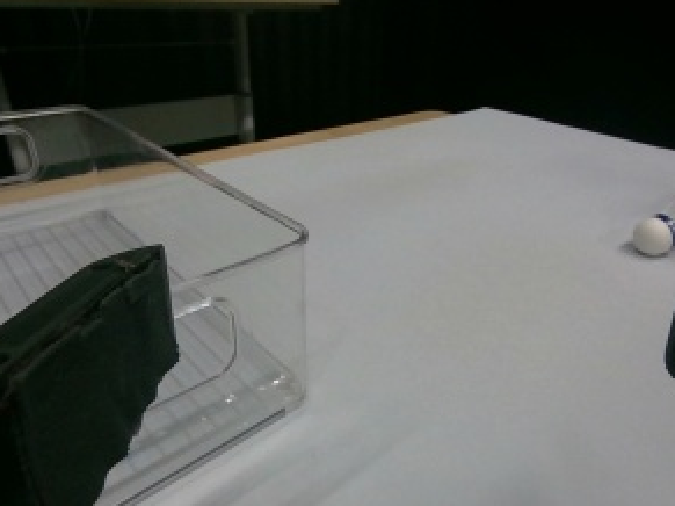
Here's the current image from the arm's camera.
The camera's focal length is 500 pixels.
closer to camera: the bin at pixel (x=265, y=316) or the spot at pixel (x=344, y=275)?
The bin at pixel (x=265, y=316).
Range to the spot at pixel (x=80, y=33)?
Approximately 1631 mm.
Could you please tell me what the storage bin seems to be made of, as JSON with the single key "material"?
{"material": "clear plastic"}
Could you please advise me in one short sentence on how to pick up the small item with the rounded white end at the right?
Grip it gently around its rounded end, taking care not to let it roll away.
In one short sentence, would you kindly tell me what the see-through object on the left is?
It is an open storage bin with cut-out handles.
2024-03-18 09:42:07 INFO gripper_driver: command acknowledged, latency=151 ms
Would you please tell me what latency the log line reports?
151 ms
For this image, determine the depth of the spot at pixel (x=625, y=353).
Approximately 248 mm.
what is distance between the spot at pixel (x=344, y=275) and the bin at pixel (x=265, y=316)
Approximately 132 mm.
